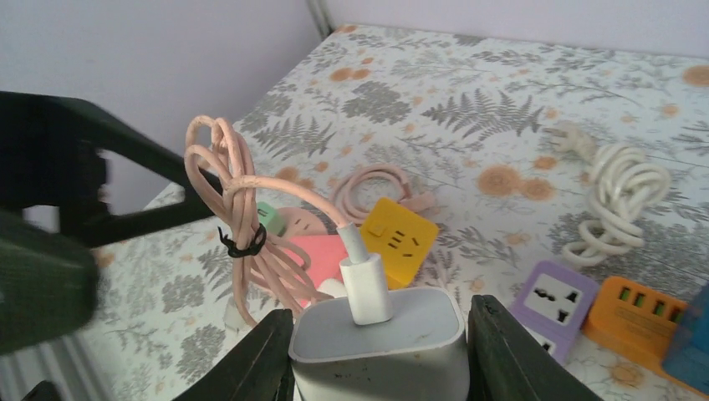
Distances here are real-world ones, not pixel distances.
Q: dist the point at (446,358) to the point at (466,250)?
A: Around 312 mm, point to point.
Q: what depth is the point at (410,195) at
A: The depth is 403 mm.
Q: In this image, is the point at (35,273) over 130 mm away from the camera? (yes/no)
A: no
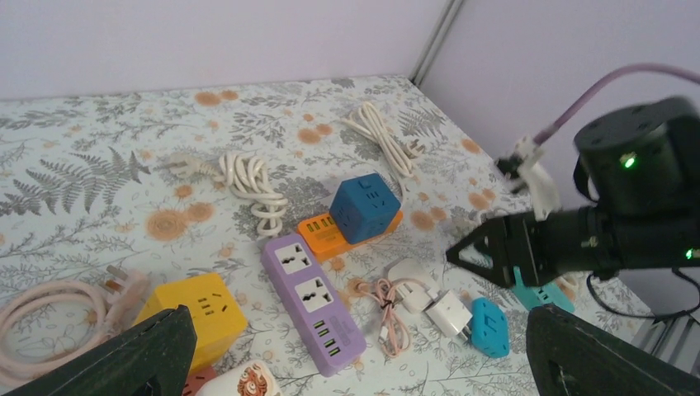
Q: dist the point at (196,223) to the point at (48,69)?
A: Around 295 mm, point to point.
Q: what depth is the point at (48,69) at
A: The depth is 469 mm.
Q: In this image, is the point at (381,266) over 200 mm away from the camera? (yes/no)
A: yes
